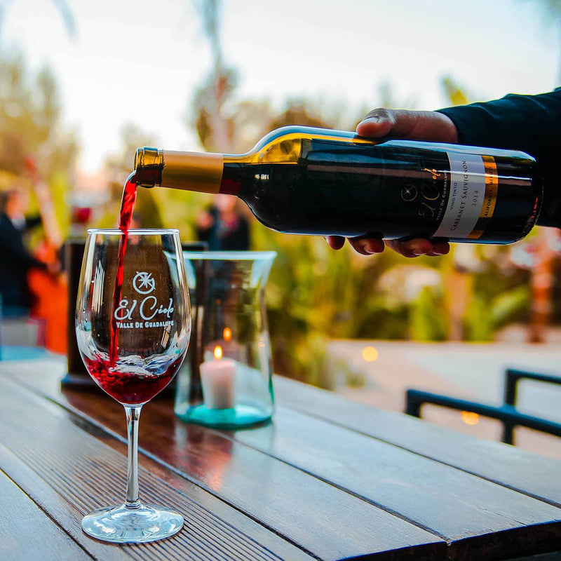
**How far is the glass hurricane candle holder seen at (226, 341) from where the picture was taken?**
Around 96.6 centimetres.

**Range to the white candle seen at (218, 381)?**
Roughly 95.5 centimetres.

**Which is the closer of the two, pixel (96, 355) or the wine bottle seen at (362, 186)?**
It's pixel (96, 355).

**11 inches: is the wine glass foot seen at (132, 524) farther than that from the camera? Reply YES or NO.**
YES

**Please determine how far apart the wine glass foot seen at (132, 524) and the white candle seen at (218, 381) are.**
approx 27.2 centimetres

